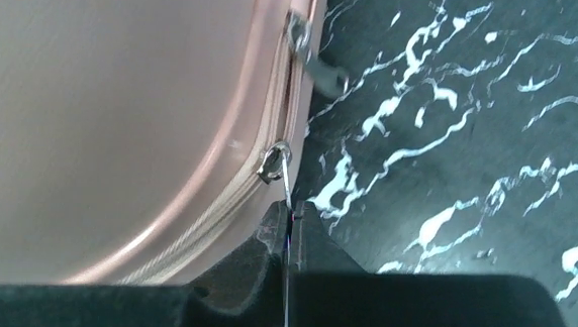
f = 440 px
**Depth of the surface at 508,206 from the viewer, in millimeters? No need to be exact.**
230 millimetres

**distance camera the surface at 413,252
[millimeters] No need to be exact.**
234 millimetres

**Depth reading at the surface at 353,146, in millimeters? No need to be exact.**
257 millimetres

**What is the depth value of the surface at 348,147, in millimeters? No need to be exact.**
258 millimetres

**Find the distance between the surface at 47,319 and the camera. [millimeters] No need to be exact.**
33 millimetres

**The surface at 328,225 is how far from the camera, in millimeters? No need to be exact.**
248 millimetres

